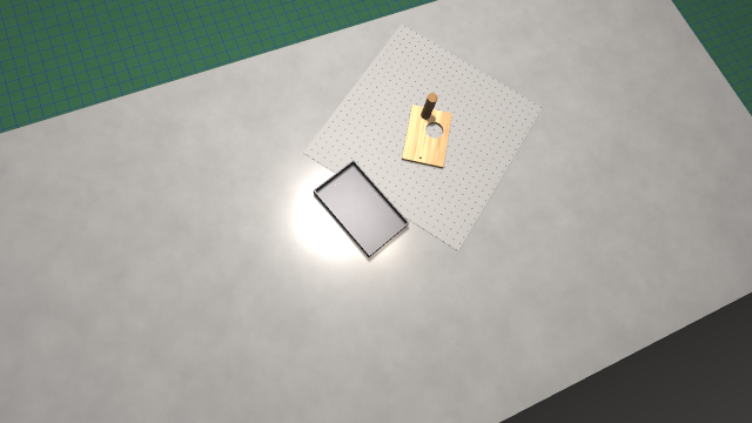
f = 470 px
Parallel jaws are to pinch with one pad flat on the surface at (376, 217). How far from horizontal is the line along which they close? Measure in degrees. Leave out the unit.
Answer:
90
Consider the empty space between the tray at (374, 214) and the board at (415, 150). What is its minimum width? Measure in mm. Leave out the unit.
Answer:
78
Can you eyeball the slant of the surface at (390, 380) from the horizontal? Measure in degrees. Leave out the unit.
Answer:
0
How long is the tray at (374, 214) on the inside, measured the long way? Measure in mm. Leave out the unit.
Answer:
156
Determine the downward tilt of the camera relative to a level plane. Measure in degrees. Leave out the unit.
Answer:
72
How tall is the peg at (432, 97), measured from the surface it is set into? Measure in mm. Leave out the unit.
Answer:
69
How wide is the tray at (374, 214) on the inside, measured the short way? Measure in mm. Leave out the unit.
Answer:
93
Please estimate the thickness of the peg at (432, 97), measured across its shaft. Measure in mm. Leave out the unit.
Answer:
19
